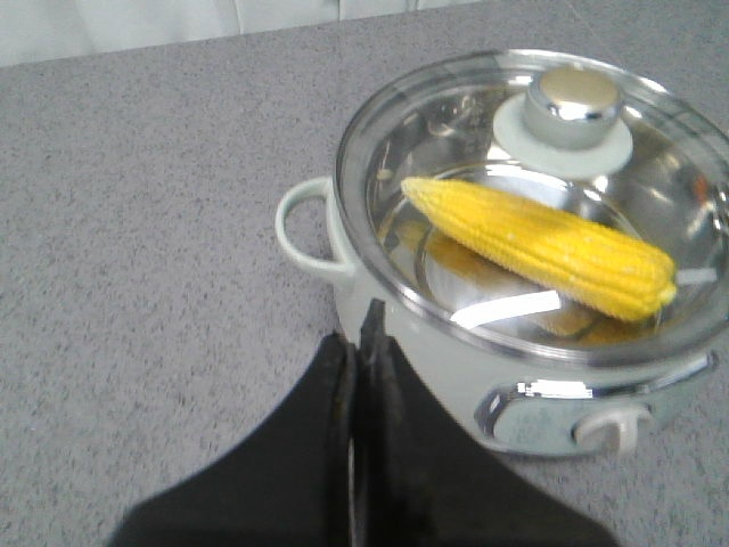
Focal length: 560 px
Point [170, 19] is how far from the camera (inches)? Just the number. 24.2
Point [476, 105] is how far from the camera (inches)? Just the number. 15.7
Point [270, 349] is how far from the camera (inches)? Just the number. 15.8
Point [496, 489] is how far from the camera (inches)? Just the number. 2.6
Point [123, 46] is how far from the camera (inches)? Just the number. 24.6
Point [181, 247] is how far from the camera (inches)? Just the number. 18.1
